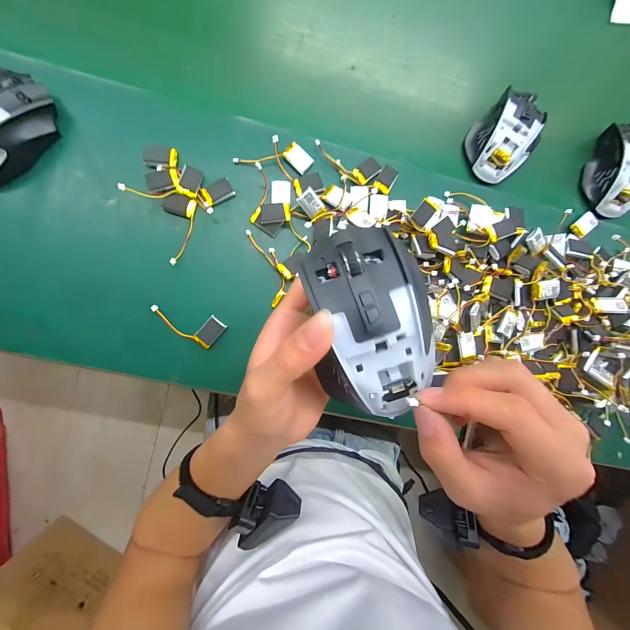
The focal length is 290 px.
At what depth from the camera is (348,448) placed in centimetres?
41.8

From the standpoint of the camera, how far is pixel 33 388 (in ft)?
3.296

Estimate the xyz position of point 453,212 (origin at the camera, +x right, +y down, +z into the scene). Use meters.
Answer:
(0.161, -0.118, 0.336)

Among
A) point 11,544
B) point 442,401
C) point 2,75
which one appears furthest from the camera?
point 11,544

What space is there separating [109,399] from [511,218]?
48.76 inches

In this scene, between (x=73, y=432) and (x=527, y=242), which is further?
(x=73, y=432)

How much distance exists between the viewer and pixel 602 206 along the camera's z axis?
371 millimetres

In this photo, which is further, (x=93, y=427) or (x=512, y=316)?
(x=93, y=427)

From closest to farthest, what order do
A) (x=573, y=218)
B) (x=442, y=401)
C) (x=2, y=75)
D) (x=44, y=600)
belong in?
(x=442, y=401), (x=2, y=75), (x=573, y=218), (x=44, y=600)

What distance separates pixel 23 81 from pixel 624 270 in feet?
2.276

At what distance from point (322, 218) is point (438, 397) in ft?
0.761

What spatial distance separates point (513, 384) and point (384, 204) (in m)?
0.241

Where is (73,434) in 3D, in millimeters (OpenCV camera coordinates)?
(-847, 419, 1015)

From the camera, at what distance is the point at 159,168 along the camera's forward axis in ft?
1.018

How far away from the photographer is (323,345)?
0.145 meters

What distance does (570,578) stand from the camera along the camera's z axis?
0.278 m

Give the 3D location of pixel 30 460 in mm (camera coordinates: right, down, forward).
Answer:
(-995, 508, 1015)

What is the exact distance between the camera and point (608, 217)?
0.378m

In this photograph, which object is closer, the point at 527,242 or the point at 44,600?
the point at 527,242

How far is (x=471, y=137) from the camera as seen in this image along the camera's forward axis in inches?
13.87

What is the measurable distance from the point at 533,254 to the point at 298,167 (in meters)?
0.293

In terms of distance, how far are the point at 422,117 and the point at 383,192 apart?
129 millimetres

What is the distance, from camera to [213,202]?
312 millimetres
